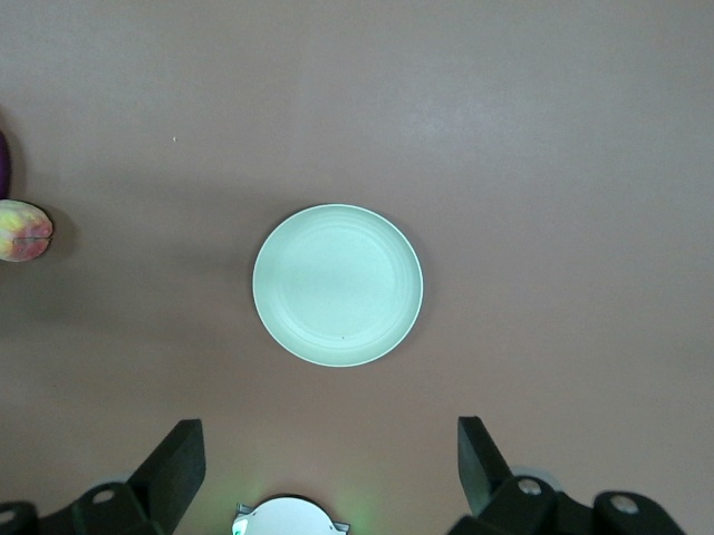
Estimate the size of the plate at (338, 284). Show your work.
True span ≈ 22.2 cm
Edge pixels: (253, 285), (422, 285)
Span in pixels = 422 - 253 = 169 px
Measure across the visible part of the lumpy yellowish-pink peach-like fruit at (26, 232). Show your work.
True span ≈ 7.3 cm
Edge pixels: (26, 203), (26, 260)
Span in pixels = 260 - 203 = 57 px
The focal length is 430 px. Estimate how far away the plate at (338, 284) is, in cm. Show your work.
Distance = focal length × true span / span in pixels = 430 × 22.2 / 169 = 56.5 cm
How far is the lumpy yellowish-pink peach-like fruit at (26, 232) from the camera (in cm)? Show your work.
Distance = focal length × true span / span in pixels = 430 × 7.3 / 57 = 55.1 cm
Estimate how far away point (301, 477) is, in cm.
67.7
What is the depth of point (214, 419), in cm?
65.3
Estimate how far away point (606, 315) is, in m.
0.591
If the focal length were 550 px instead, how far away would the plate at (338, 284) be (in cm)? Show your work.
Distance = focal length × true span / span in pixels = 550 × 22.2 / 169 = 72.2 cm
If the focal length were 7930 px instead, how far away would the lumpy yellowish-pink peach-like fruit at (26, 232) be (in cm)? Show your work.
Distance = focal length × true span / span in pixels = 7930 × 7.3 / 57 = 1015.6 cm
